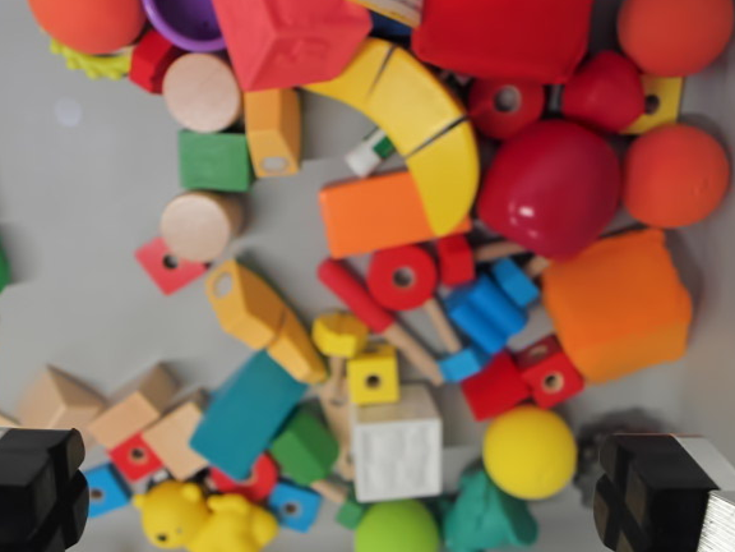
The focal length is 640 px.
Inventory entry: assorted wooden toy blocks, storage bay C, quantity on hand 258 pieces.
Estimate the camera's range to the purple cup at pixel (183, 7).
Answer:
Around 37.6 centimetres.
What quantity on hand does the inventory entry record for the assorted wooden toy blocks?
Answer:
The inventory entry records 258 pieces on hand.
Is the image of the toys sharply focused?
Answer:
No, the toys appear soft and somewhat blurred.
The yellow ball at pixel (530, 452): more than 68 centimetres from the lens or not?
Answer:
no
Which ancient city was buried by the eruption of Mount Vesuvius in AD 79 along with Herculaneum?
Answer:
The city of Pompeii was buried by that eruption along with Herculaneum.
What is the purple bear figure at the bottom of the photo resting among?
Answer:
The bear figure is yellow rather than purple, and it rests among assorted toy blocks.
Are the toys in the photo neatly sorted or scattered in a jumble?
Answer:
The toys are scattered in a jumble.
